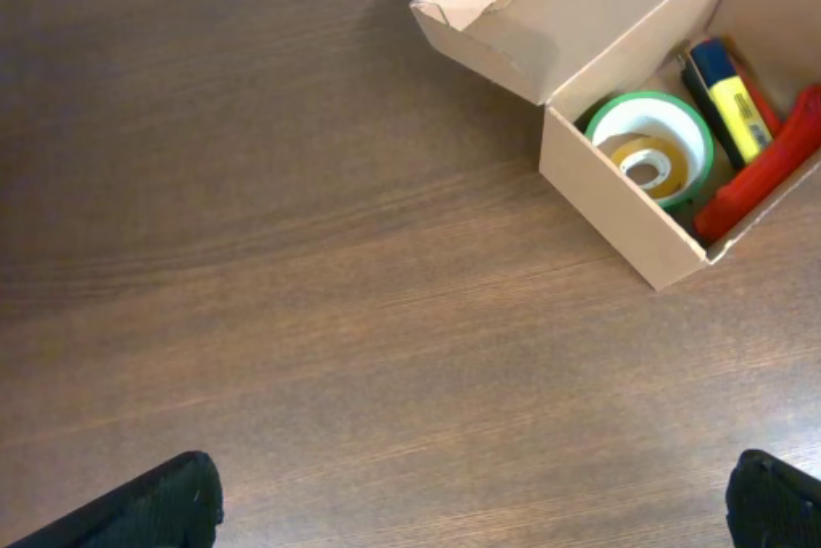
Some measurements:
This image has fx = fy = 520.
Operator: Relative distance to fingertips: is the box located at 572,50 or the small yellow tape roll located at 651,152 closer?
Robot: box
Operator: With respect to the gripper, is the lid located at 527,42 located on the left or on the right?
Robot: right
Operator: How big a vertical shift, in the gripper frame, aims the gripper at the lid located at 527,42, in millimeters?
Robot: up by 68
